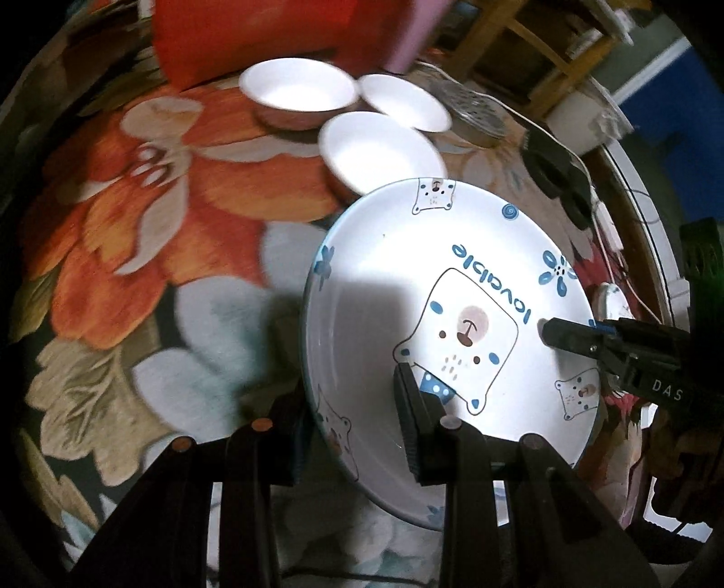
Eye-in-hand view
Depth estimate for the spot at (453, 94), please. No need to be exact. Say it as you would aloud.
Thirty-two centimetres.

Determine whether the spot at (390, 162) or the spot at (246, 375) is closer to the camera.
The spot at (246, 375).

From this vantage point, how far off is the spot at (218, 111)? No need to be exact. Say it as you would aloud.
Twenty-two centimetres.

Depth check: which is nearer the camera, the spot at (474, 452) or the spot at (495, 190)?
The spot at (474, 452).

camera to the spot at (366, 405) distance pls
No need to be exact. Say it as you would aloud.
Twelve centimetres.

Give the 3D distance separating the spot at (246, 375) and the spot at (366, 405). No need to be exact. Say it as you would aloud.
Ten centimetres.

